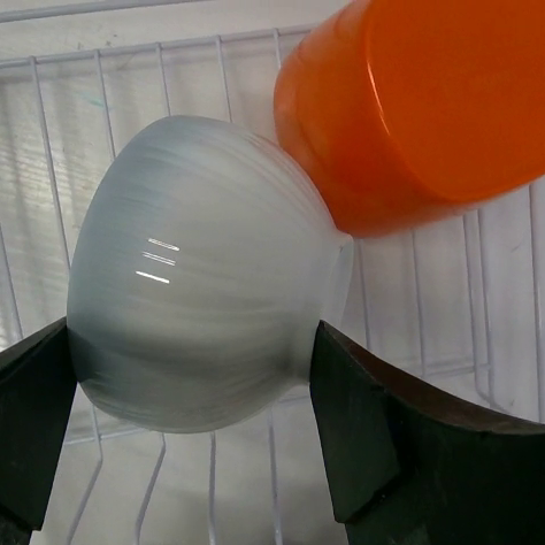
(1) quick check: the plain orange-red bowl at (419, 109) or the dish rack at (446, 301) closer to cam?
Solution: plain orange-red bowl
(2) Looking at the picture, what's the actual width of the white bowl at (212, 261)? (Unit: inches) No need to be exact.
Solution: 3
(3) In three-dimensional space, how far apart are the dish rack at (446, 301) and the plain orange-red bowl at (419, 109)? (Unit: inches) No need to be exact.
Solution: 6
